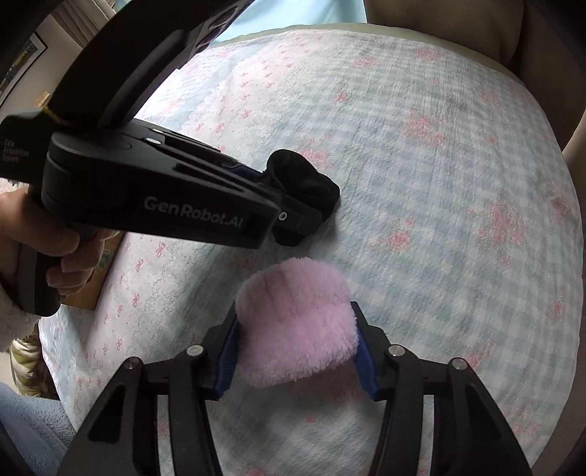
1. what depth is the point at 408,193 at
It's roughly 5.6 inches from the lens.
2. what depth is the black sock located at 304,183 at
It's roughly 5.0 inches from the lens.
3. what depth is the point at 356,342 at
It's roughly 3.5 inches from the lens.
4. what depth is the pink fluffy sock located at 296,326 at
It's roughly 3.8 inches from the lens.
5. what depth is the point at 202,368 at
It's roughly 2.8 inches from the lens.
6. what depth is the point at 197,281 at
It's roughly 6.7 inches from the lens.
